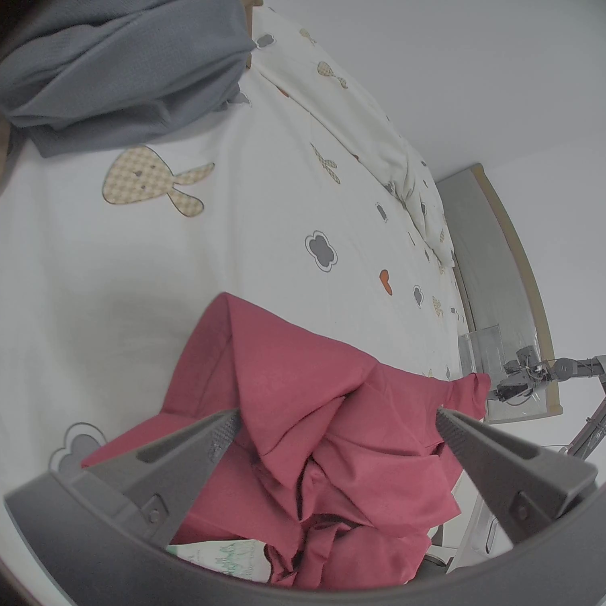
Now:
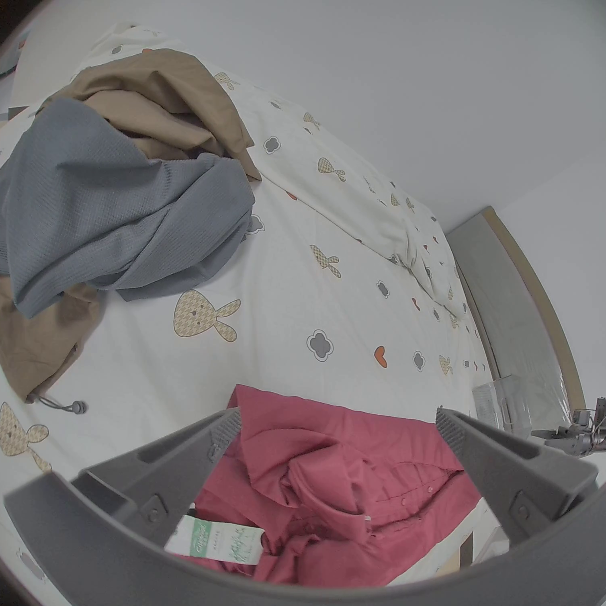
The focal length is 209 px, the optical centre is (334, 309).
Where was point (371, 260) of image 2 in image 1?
[368, 180]
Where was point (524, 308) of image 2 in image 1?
[504, 266]
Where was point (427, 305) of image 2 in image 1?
[419, 243]
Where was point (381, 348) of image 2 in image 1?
[385, 272]
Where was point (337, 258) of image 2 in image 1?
[335, 164]
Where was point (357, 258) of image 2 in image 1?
[354, 172]
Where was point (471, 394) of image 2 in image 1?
[457, 341]
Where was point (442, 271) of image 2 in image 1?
[434, 212]
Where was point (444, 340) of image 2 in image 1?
[435, 283]
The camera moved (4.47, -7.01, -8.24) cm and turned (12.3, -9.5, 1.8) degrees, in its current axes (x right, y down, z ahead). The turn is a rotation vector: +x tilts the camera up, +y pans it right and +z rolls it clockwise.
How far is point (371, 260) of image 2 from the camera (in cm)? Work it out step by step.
Same point in image 1: (368, 180)
Lens distortion: too large to triangulate
Estimated depth ≈ 53.6 cm
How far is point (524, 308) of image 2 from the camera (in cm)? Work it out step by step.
Same point in image 1: (504, 266)
Lens distortion: too large to triangulate
Estimated depth ≈ 84.3 cm
